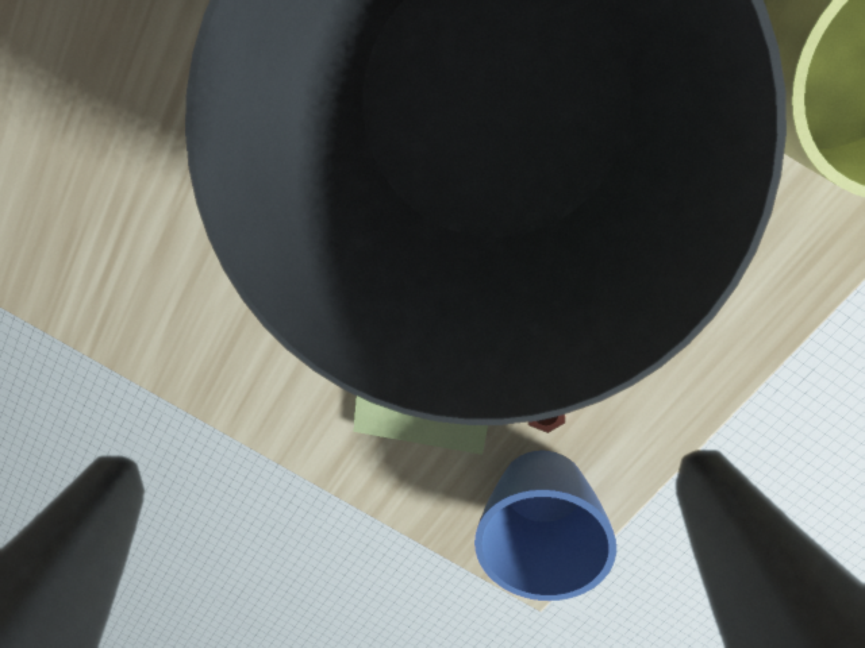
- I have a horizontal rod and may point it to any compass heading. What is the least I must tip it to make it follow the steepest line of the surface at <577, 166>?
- About 0°.
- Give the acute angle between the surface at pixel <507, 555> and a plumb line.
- About 12°.
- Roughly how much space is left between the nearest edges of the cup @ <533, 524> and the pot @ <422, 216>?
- About 3.7 inches.
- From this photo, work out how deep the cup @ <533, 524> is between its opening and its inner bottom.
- About 1.7 inches.
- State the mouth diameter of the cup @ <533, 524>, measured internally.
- About 2.4 inches.
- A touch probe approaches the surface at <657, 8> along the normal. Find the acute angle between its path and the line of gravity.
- About 78°.
